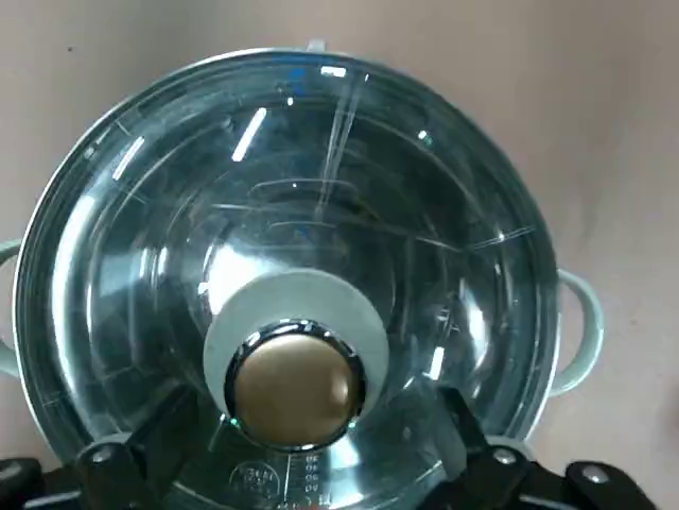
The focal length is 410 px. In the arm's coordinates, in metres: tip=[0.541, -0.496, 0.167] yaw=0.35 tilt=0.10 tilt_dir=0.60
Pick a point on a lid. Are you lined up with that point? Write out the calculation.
Lid: pixel (286, 234)
Spot straight below the gripper: (319, 394)
Offset right in the image: about -0.014 m
Offset up in the image: about 0.059 m
Image right, in the arm's axes = (cos(yaw), sin(yaw)) = (cos(0.35), sin(0.35)) = (0.939, 0.343)
Image up, in the arm's axes = (-sin(yaw), cos(yaw)) = (-0.343, 0.939)
Move = offset right * image right + offset up * image up = -0.014 * (0.939, 0.343) + 0.059 * (-0.343, 0.939) = (-0.033, 0.051) m
Target = tip + move = (0.541, -0.496) + (-0.033, 0.051) = (0.508, -0.445) m
Length of the move = sqrt((-0.033)^2 + 0.051^2) = 0.061 m
Lined up (within 0.02 m)? 0.061 >= 0.02, so no
